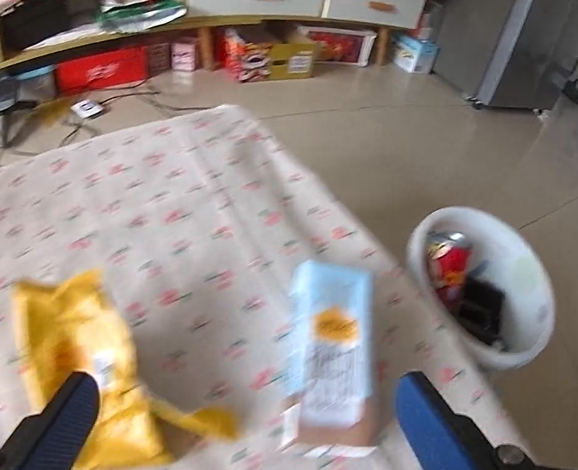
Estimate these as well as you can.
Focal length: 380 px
the point at (258,26) camera depth (centimeters): 115.9
d(the point at (292,308), the point at (453,19)) (centimeters): 164.7
camera-to-point at (225,93) distance (centimeters): 108.5
the point at (250,385) camera range (centimeters): 22.5
depth of the point at (292,308) (centimeters): 26.8
closer one (the point at (269,221), the point at (32,371)): point at (32,371)
camera-to-point at (453,19) distance (centimeters): 135.4
Euclidean the point at (32,371)–the point at (250,385) (centimeters): 13.4
